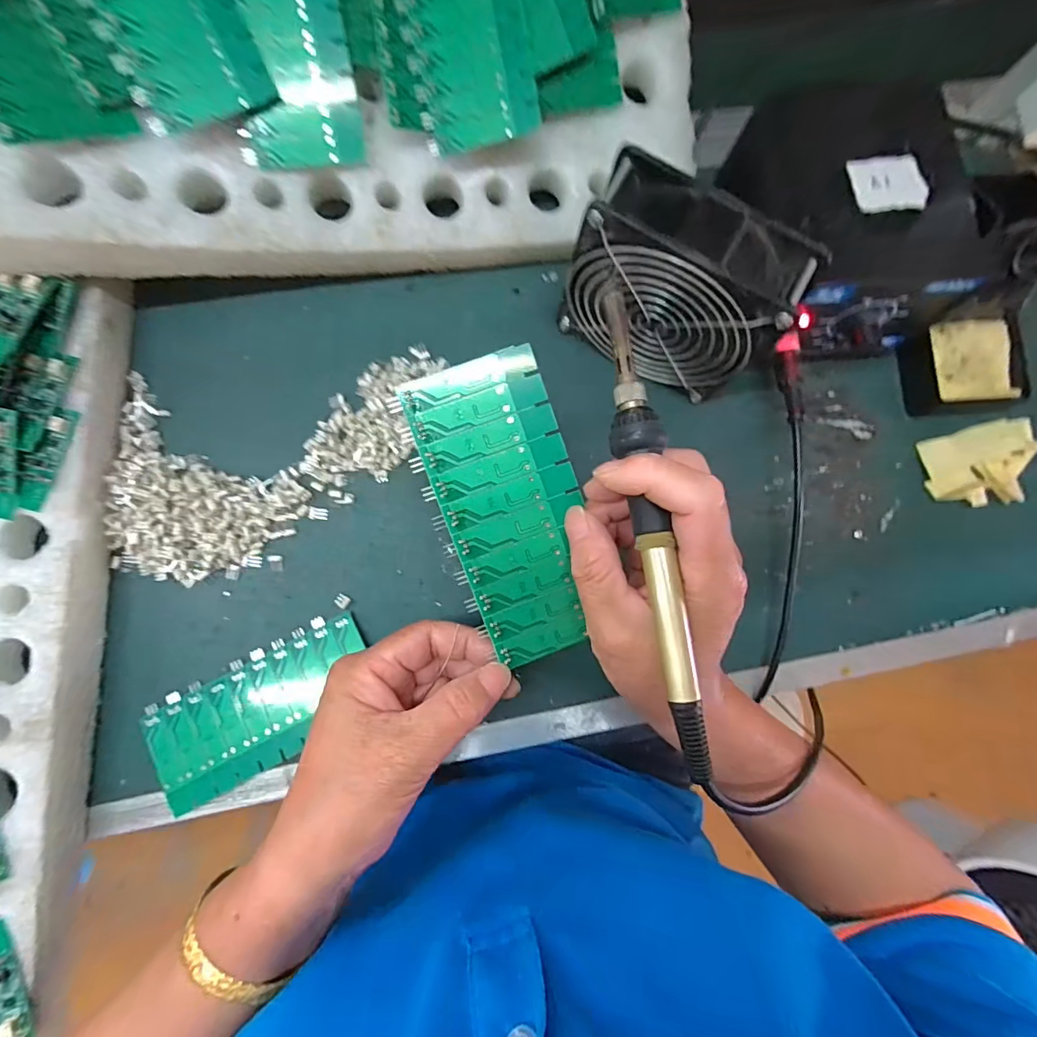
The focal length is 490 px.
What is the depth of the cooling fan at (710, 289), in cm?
29.5
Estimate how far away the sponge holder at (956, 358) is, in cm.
35.1
